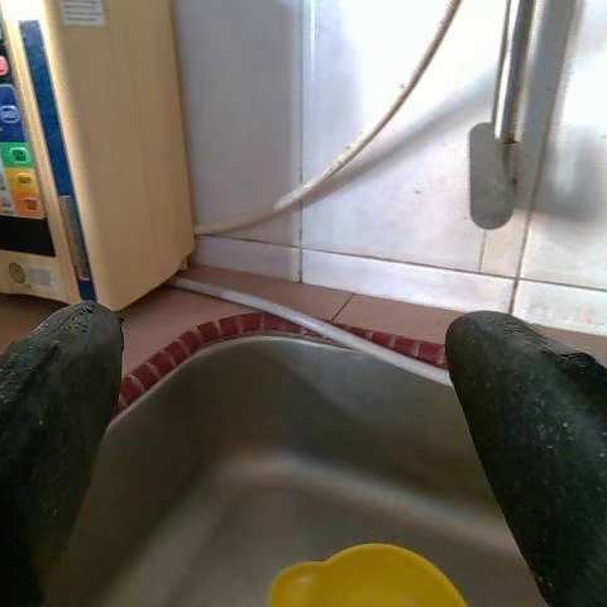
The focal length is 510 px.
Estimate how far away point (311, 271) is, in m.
0.503
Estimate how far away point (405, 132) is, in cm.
40.9
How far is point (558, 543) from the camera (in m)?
0.066
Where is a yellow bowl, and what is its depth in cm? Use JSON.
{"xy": [368, 574], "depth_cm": 34.6}
